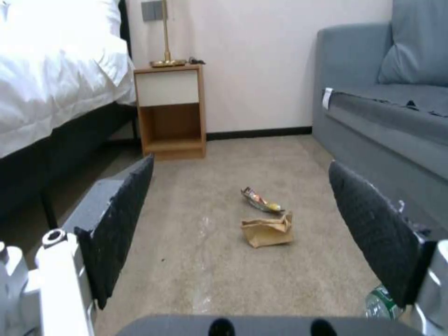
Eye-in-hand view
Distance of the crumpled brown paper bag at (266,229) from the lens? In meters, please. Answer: Around 0.789 m.
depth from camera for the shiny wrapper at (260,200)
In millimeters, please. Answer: Around 996 mm.
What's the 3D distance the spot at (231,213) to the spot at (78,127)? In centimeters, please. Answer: Around 68.0 cm.
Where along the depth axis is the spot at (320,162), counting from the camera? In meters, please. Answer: Around 1.361 m.
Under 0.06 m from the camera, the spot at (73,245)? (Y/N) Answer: N.
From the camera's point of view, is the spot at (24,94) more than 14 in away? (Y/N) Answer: Y.
